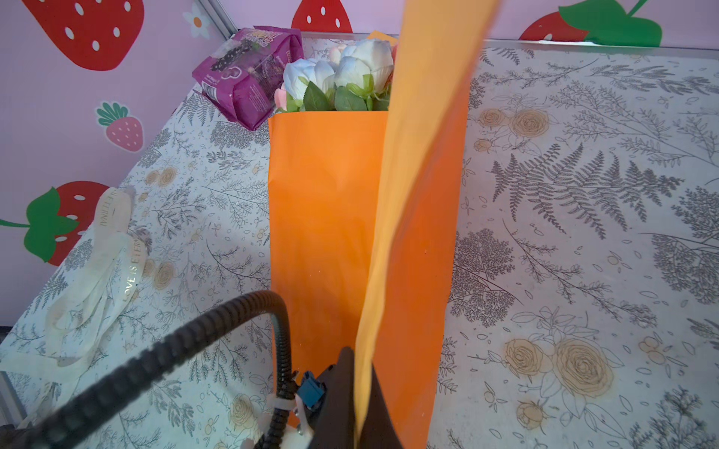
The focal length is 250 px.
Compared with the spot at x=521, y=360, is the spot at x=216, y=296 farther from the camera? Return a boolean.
true

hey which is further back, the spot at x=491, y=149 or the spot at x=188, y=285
That's the spot at x=188, y=285.

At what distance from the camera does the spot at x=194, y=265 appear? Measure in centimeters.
About 36.3 centimetres.

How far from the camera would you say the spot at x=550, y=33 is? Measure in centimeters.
I'd say 34.7 centimetres.

